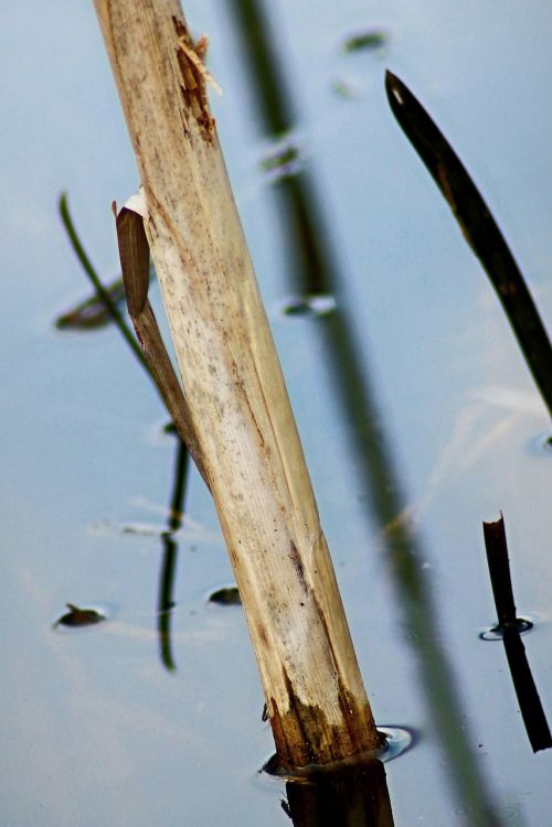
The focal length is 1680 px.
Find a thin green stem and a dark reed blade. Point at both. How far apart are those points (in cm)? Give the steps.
Thin green stem: at (96, 281), depth ≈ 36.4 cm
Dark reed blade: at (149, 329), depth ≈ 26.8 cm
Gap across the image ≈ 2.4 cm
Depth gap = 36.4 - 26.8 = 9.6 cm
Total distance = sqrt(gap across the image^2 + depth gap^2) = sqrt(2.4^2 + 9.6^2) = 9.9 cm
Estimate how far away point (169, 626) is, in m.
0.32
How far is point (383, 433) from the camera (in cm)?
35.6
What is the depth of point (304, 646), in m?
0.27
